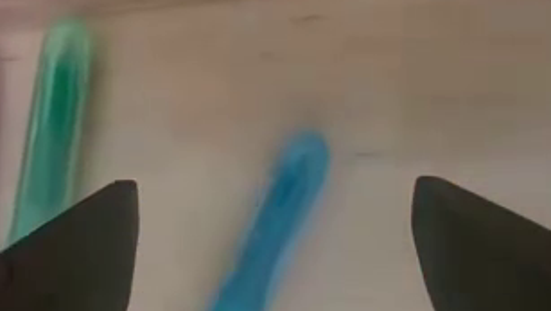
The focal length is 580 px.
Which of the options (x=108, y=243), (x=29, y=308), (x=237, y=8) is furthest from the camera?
(x=237, y=8)

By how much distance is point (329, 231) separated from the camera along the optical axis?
131 mm

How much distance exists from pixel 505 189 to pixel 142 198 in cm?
7.7

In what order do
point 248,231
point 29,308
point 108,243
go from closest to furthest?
point 29,308 → point 108,243 → point 248,231

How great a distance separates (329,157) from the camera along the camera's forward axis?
12.3cm

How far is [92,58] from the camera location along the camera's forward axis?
0.12 metres

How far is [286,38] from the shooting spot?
11.2cm

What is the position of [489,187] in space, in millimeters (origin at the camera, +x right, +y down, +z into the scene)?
(43, 6, 123)

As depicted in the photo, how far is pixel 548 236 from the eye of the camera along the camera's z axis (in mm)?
85

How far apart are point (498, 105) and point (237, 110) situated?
1.99 inches

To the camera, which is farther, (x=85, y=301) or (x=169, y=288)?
(x=169, y=288)

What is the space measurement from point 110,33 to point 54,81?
1.5 centimetres

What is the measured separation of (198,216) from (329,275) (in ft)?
0.11

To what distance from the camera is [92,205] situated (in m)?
0.09

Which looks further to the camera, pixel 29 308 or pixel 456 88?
pixel 456 88

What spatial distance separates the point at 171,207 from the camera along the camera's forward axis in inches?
5.19

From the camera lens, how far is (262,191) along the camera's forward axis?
128 mm

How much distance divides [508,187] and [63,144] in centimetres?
9.2

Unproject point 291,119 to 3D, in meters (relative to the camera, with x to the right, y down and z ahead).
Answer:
(0.003, -0.008, 0.120)

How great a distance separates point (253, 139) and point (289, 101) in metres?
0.01

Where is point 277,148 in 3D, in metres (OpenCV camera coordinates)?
(0.000, -0.002, 0.123)

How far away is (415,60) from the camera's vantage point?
112 mm

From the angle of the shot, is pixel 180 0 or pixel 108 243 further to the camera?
pixel 180 0
